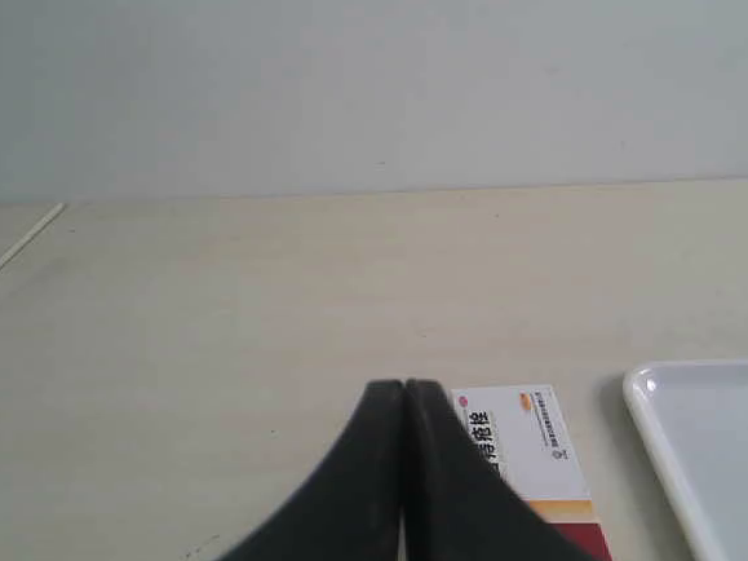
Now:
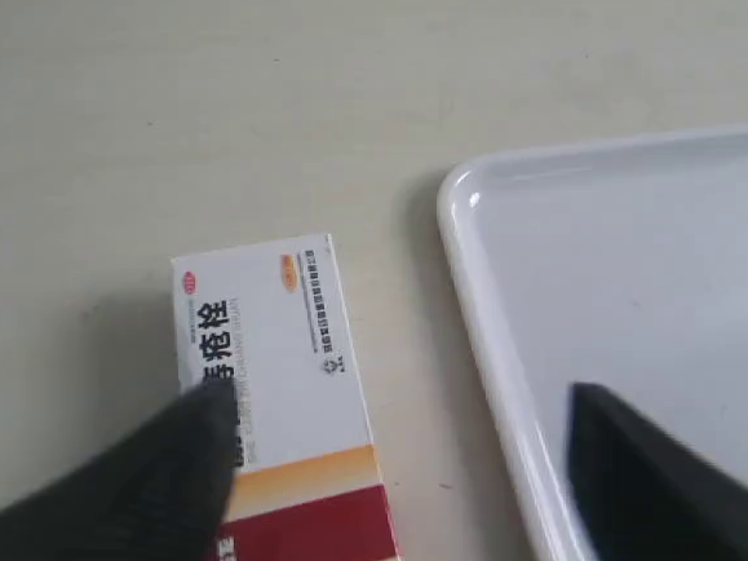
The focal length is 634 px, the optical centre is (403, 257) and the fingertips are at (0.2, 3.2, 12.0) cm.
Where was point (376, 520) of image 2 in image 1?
[596, 541]
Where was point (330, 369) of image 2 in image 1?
[557, 456]
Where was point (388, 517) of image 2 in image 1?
[604, 541]
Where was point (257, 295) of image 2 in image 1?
[506, 411]
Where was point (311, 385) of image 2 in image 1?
[546, 463]
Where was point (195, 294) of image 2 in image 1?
[467, 407]
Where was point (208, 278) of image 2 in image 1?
[474, 399]
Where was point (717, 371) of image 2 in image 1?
out of view
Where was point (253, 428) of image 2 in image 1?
[510, 478]
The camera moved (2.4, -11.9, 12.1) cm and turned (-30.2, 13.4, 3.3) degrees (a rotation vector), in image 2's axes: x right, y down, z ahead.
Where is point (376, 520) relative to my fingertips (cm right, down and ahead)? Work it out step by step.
Same point in image 1: (596, 541)
Lens distortion: small
Corrected for the turn = (596, 541) rotated by (30.2, -13.4, -3.3) degrees = (435, 178)
Shift in y = 178 - 520 = -342 px
Pixels from centre = 178 - 257 = -79 px
Depth = (focal length × move down - pixels from centre × move ahead) / shift = (634 × (-11.9) - (-79) × 12.1) / (-342) = (-7544.6 - (-955.9)) / (-342) = -6588.7 / (-342) = 19.3 cm
Right of the camera = (x - centre x) × depth / focal length = (376 - 403) × 19.3 / 634 = -0.8 cm
Down from the camera = (y - centre y) × depth / focal length = (520 - 257) × 19.3 / 634 = 8.0 cm
From the fingertips = (right, down, depth) - fingertips = (-0.8, 8.0, 19.3) - (0.2, 3.2, 12.0) = (-1.0, 4.8, 7.3) cm
Would the fingertips close on that exact spot? no
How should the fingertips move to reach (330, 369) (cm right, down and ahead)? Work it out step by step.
Same point in image 1: (557, 456)
Lens distortion: small
Corrected for the turn = (557, 456) rotated by (30.2, -13.4, -3.3) degrees = (402, 107)
Shift in y = 107 - 369 = -262 px
Pixels from centre = 107 - 257 = -150 px
Depth = (focal length × move down - pixels from centre × move ahead) / shift = (634 × (-11.9) - (-150) × 12.1) / (-262) = (-7544.6 - (-1815)) / (-262) = -5729.6 / (-262) = 21.9 cm
Right of the camera = (x - centre x) × depth / focal length = (330 - 403) × 21.9 / 634 = -2.5 cm
Down from the camera = (y - centre y) × depth / focal length = (369 - 257) × 21.9 / 634 = 3.9 cm
From the fingertips = (right, down, depth) - fingertips = (-2.5, 3.9, 21.9) - (0.2, 3.2, 12.0) = (-2.7, 0.7, 9.9) cm
Would the fingertips close on that exact spot? no
